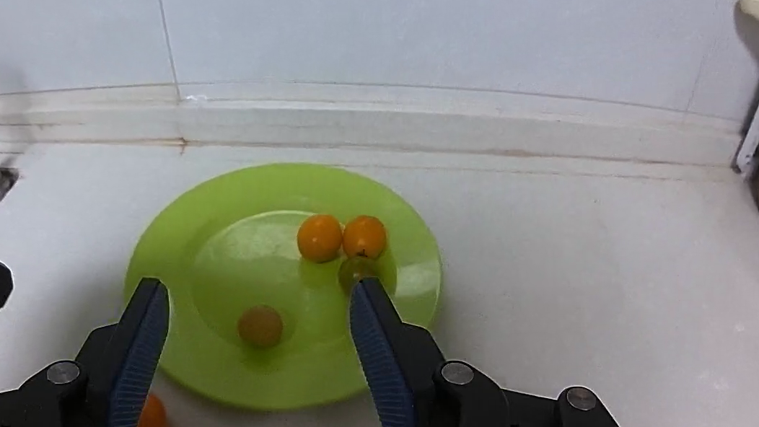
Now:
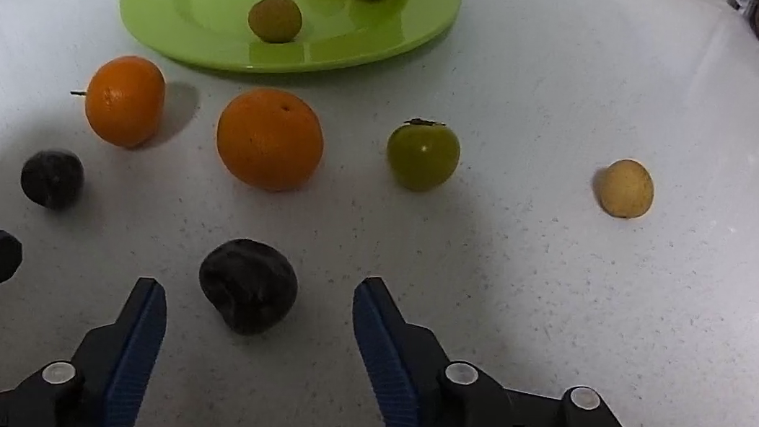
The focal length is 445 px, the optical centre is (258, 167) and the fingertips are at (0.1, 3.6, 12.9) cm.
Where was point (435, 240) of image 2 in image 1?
out of view
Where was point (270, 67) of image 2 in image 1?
[253, 407]
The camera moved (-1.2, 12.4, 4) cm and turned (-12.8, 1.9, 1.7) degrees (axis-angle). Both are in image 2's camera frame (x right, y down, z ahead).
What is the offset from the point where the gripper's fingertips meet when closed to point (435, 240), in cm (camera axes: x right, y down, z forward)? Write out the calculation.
In image 1: out of view, so can't triangulate
Estimated depth ≈ 15.7 cm
Right of the camera ≈ 6.7 cm
Down from the camera ≈ 2.8 cm
From the fingertips = (right, down, depth) - fingertips = (6.7, 2.8, 15.7) - (0.1, 3.6, 12.9) = (6.6, -0.8, 2.8) cm
Would closing now pinch that exact spot? no
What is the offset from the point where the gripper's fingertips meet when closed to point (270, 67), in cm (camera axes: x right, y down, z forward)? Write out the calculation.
In image 1: (253, 407)
Lens distortion: too large to triangulate
Estimated depth ≈ 20.0 cm
Right of the camera = (x - centre x) * depth / focal length = (270 - 258) * 20.0 / 445 = 0.5 cm
Down from the camera = (y - centre y) * depth / focal length = (67 - 167) * 20.0 / 445 = -4.5 cm
From the fingertips = (right, down, depth) - fingertips = (0.5, -4.5, 20.0) - (0.1, 3.6, 12.9) = (0.4, -8.1, 7.1) cm
Would closing now pinch that exact spot? no
